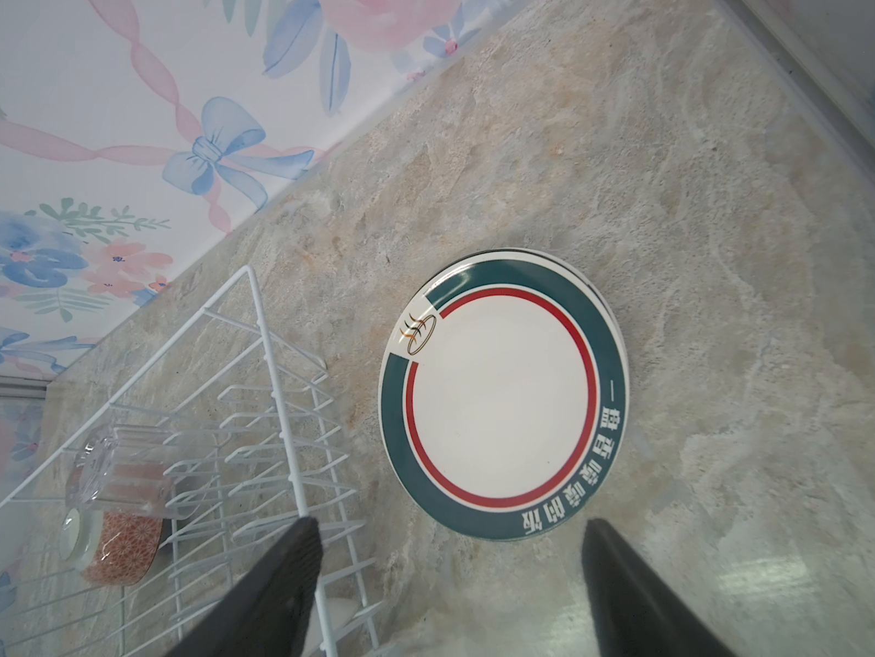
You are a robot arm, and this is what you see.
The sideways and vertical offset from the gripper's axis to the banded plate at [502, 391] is 3.9 cm right and 6.7 cm down.
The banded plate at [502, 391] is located 17.0 cm from the end effector's fingertips.
